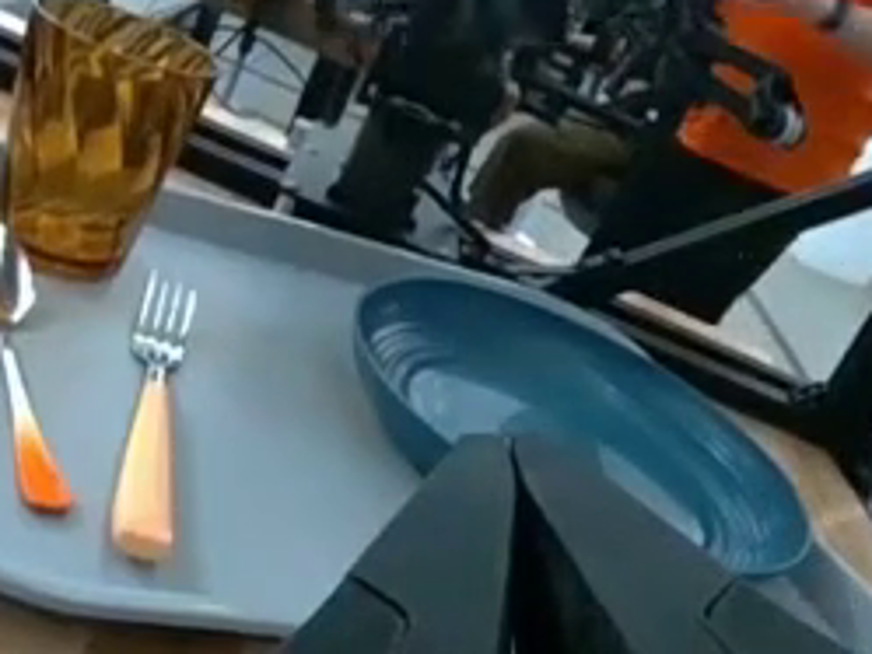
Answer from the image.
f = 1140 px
To put the orange handle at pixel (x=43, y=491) at the image centre by sliding the object itself, should it move right or left? Right.
A scanner reads this picture one horizontal line at a time, beginning with the bottom line. Which of the orange handle or the cup does it reach first? The orange handle.
Scanning upward from the bottom edge of the image, which of the cup or the orange handle do you hit first? The orange handle.
If this photo were cut into a left photo and a right photo, which one, left or right, would the orange handle mostly be missing from? Right.
